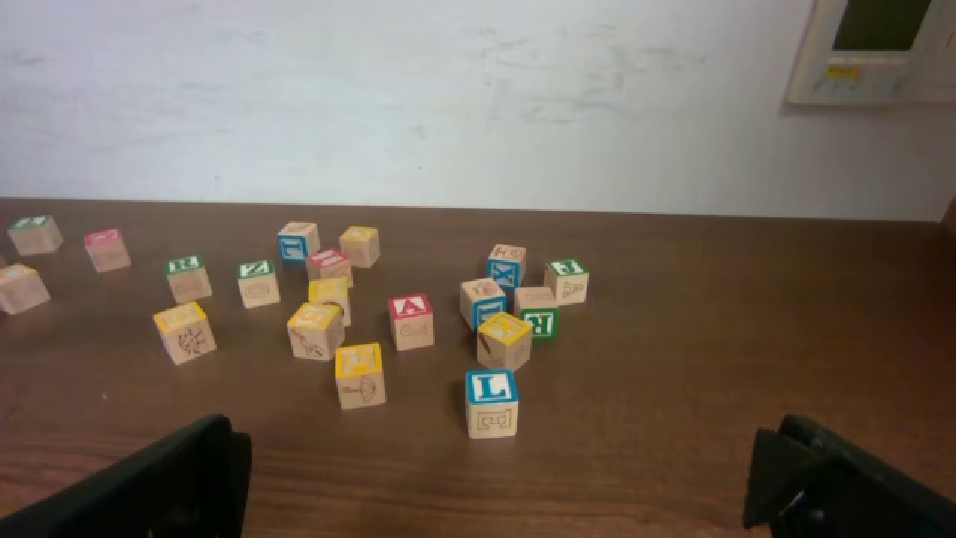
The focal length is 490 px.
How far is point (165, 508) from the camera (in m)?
0.070
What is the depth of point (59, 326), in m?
0.400
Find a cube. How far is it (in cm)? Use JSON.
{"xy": [489, 383], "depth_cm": 30.4}
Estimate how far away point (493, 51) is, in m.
0.534
